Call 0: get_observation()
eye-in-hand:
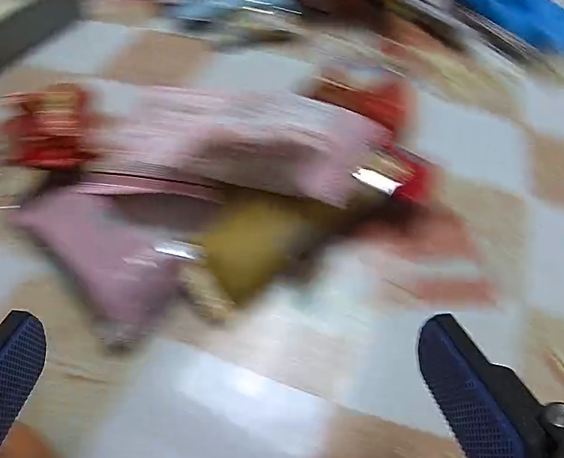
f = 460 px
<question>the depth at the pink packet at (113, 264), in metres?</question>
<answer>0.160 m</answer>
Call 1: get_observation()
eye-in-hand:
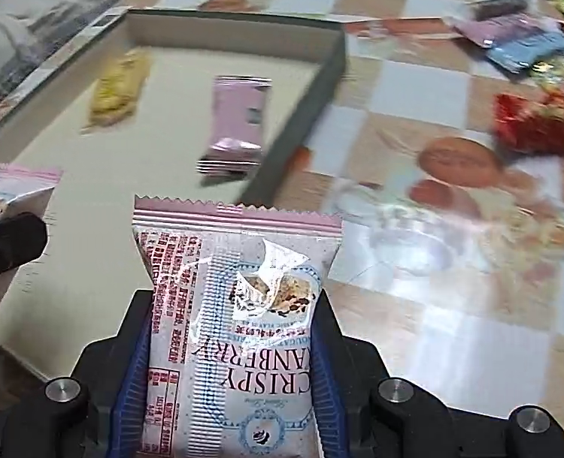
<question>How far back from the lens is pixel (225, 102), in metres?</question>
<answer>0.286 m</answer>
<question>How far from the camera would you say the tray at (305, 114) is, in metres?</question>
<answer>0.267 m</answer>
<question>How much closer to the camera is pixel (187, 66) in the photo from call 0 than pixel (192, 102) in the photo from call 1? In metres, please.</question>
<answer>0.047 m</answer>
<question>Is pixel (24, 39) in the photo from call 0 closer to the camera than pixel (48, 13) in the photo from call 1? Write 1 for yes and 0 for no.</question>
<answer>1</answer>
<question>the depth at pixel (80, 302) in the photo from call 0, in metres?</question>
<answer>0.169 m</answer>
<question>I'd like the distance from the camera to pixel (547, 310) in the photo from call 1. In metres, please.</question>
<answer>0.193 m</answer>
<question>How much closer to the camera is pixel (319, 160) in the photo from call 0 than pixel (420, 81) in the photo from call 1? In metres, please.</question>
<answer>0.138 m</answer>
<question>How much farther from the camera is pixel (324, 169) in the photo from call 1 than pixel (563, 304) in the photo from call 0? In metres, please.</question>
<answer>0.088 m</answer>
